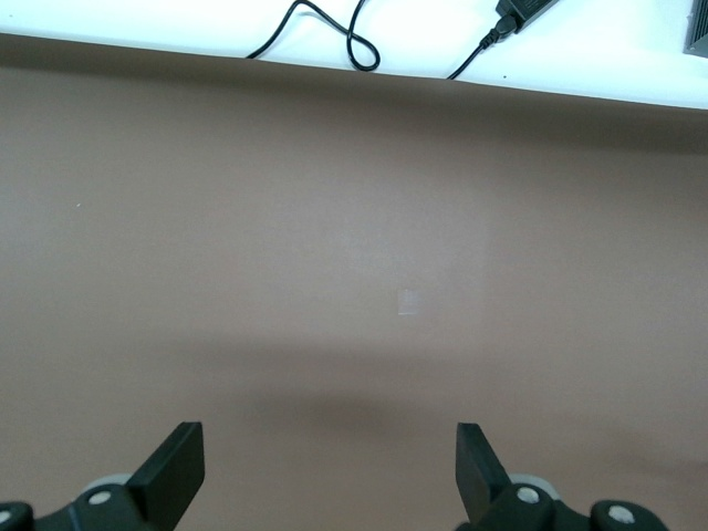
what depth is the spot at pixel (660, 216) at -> 0.531 m
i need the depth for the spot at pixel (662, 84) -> 0.547 m
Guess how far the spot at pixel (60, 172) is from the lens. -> 0.521 m
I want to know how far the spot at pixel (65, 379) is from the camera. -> 0.513 m
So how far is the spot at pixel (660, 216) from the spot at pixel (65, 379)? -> 0.759 m
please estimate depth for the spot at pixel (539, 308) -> 0.525 m
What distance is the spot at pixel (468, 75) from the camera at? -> 0.542 m
